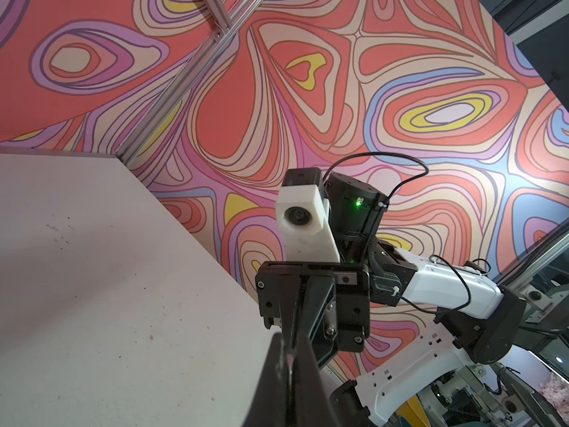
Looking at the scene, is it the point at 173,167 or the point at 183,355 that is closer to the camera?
the point at 183,355

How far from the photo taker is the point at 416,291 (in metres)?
0.332

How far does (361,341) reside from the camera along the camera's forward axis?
0.220 meters

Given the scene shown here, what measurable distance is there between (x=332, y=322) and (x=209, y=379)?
32.8 cm

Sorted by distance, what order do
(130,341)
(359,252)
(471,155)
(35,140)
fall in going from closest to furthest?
(359,252), (130,341), (35,140), (471,155)

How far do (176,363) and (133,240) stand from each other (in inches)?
9.73

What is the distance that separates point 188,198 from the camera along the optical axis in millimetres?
758

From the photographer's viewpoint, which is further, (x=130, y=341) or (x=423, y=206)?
(x=423, y=206)

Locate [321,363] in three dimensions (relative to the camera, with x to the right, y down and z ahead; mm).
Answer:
(29, 108, 195)

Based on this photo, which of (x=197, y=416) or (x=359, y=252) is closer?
(x=359, y=252)

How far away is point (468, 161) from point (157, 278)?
0.815m

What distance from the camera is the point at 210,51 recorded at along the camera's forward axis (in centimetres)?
67.2

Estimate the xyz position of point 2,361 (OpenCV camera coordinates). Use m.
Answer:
(-0.287, 0.141, 0.262)

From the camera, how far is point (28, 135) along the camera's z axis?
482 millimetres

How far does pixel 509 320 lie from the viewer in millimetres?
380

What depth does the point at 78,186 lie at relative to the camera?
1.657 feet

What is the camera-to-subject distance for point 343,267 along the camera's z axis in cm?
22.4

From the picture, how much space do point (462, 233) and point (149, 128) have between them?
943 mm

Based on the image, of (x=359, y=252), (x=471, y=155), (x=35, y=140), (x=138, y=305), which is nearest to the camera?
(x=359, y=252)

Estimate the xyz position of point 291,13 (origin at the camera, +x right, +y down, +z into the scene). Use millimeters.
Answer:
(19, -505, 660)

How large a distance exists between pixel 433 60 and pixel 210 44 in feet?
1.951

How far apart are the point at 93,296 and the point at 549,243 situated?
1.068 m

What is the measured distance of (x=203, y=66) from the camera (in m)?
0.683
